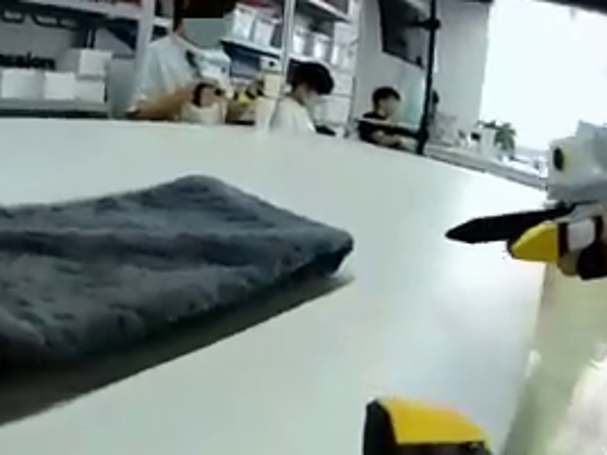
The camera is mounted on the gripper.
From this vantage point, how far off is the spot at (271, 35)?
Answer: 3788 millimeters.
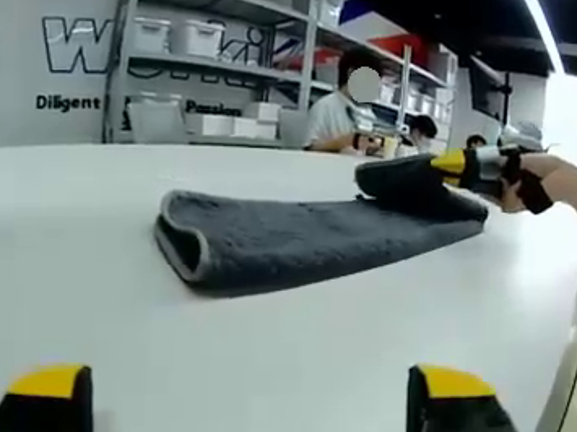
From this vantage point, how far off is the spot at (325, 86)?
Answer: 2849 millimeters.
